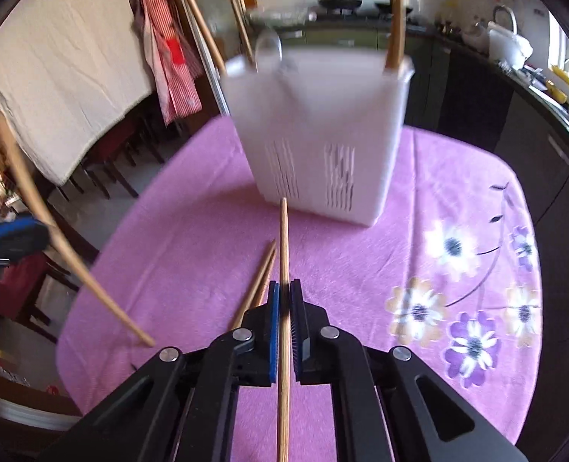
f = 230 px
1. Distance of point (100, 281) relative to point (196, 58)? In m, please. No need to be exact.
1.10 m.
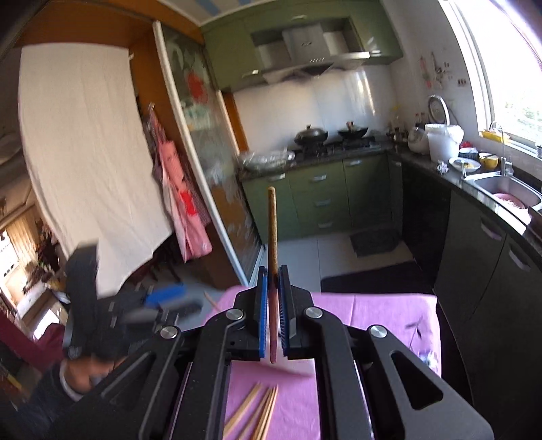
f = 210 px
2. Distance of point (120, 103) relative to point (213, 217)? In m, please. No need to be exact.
0.99 m.
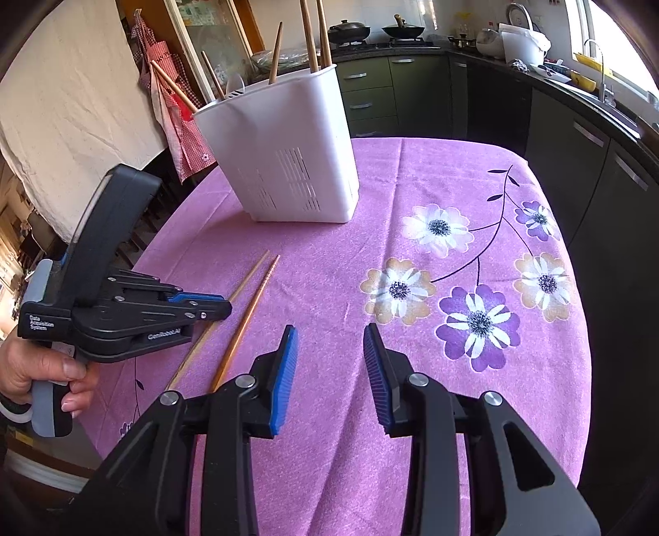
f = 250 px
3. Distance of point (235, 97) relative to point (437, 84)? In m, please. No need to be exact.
1.67 m.
